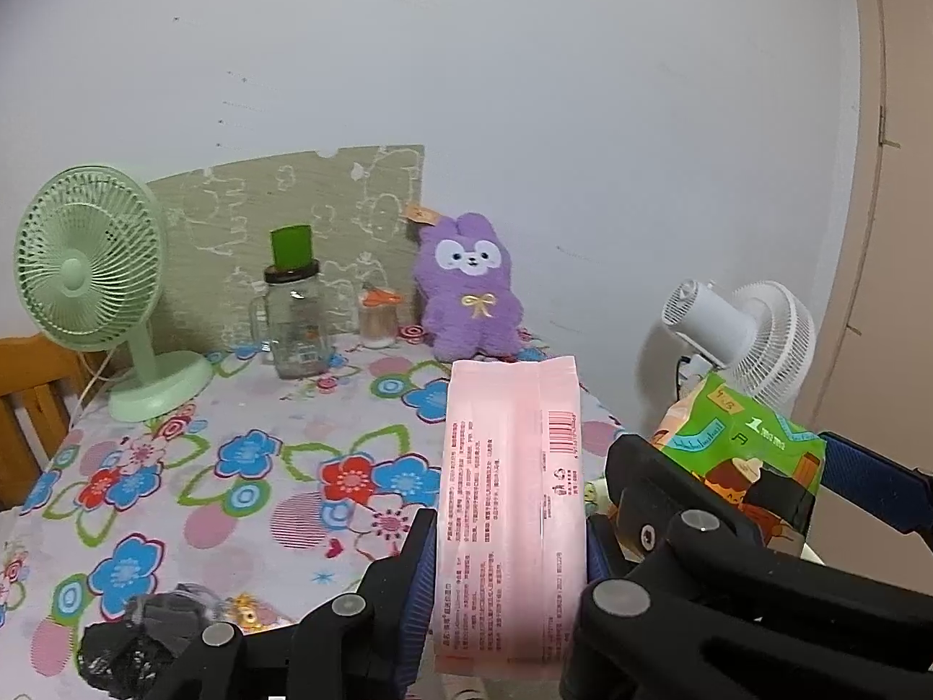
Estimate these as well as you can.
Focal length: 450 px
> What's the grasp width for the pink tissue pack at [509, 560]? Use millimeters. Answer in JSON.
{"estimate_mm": 37}
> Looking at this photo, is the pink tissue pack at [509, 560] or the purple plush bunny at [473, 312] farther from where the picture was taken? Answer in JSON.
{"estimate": "purple plush bunny"}
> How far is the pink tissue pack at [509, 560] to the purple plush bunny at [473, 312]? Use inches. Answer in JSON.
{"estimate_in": 18.9}
